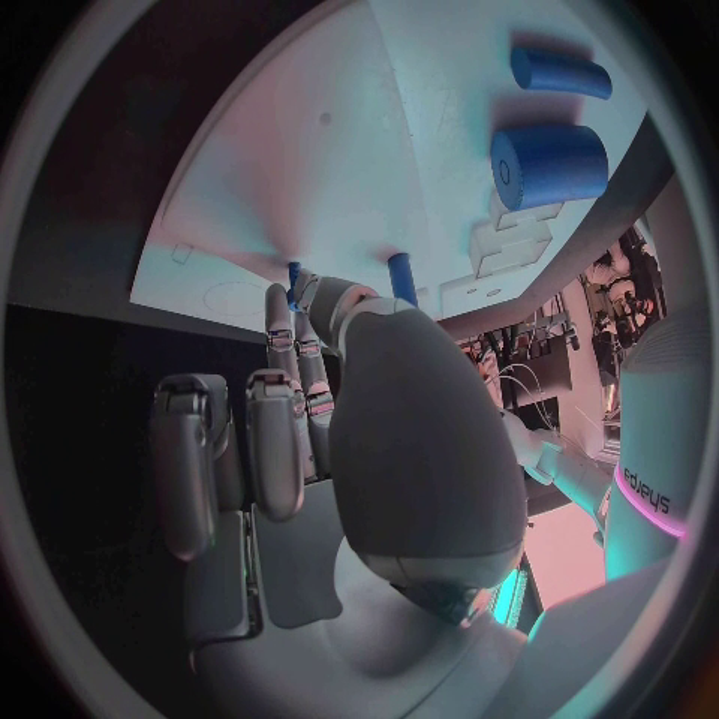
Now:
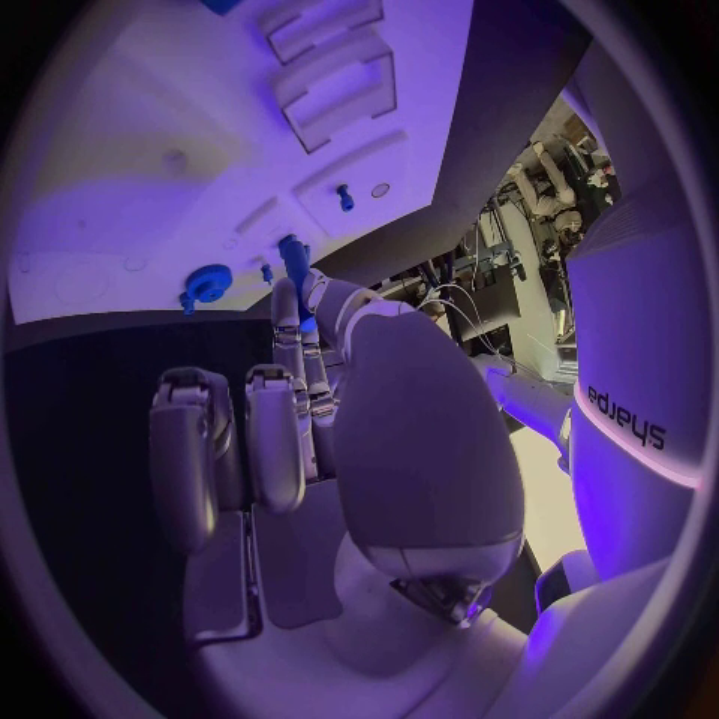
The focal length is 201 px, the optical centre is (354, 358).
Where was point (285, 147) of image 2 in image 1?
[453, 261]
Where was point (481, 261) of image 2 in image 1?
[538, 329]
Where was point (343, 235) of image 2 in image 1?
[449, 314]
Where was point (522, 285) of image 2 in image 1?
[574, 355]
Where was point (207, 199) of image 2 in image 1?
[383, 278]
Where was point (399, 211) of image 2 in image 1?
[494, 301]
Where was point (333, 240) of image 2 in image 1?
[440, 316]
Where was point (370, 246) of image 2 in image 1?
[460, 320]
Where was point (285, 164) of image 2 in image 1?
[446, 269]
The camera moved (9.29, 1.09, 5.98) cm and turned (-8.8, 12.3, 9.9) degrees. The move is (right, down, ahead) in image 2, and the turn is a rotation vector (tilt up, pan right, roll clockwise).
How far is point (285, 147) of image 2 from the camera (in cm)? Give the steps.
Match in image 1: (453, 261)
Lens distortion: too large to triangulate
Depth by eye ~ 11.2 cm
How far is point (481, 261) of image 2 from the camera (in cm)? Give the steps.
Match in image 1: (538, 329)
Lens distortion: too large to triangulate
Depth by eye ~ 126.7 cm
